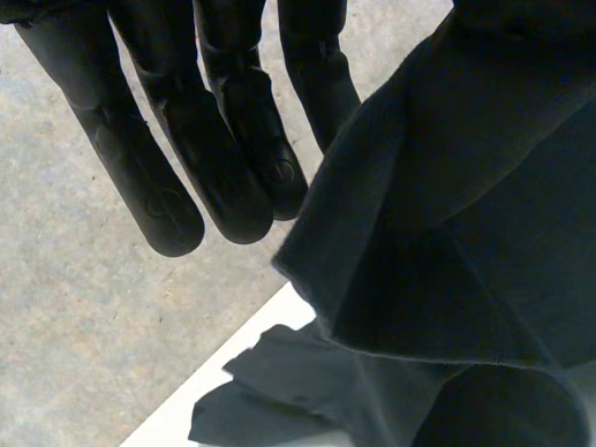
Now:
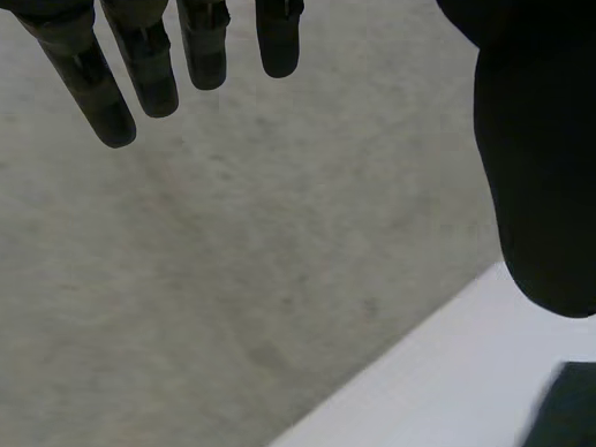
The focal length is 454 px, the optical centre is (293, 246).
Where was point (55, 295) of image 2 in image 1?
[83, 186]
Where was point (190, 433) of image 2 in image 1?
[220, 284]
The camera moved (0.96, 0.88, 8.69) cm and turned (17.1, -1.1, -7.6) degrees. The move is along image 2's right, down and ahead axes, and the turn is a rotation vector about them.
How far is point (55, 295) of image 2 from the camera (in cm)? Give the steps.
Match in image 1: (83, 186)
Lens distortion: small
Corrected for the turn = (83, 186) rotated by (-17.1, 1.1, 7.6) degrees = (95, 295)
Parallax in x = 95 - 55 = 40 px
Pixels from centre = 95 - 293 = -198 px
Depth = (focal length · move right - pixels from centre · move ahead) / parallax = (454 · 0.96 - (-198) · 8.69) / 40 = (435.84 - (-1720.62)) / 40 = 2156.46 / 40 = 53.9 cm
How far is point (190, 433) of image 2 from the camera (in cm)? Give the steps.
Match in image 1: (220, 284)
Lens distortion: small
Corrected for the turn = (220, 284) rotated by (-17.1, 1.1, 7.6) degrees = (210, 417)
Parallax in x = 210 - 190 = 20 px
Pixels from centre = 210 - 293 = -83 px
Depth = (focal length · move right - pixels from centre · move ahead) / parallax = (454 · 0.96 - (-83) · 8.69) / 20 = (435.84 - (-721.27)) / 20 = 1157.11 / 20 = 57.9 cm
